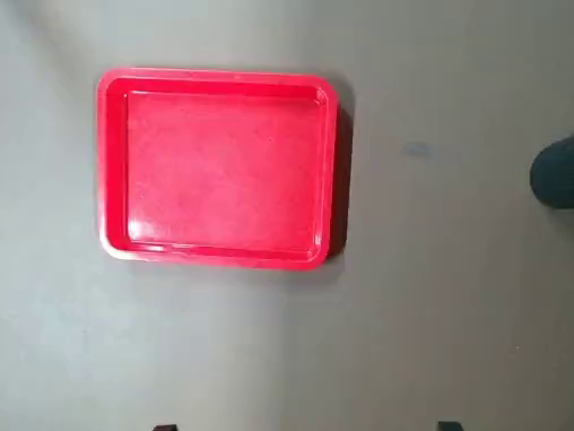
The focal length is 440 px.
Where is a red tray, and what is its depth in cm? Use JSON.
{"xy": [217, 158], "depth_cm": 63.1}
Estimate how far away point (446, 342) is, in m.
0.653
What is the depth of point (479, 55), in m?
0.600
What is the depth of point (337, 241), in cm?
64.0
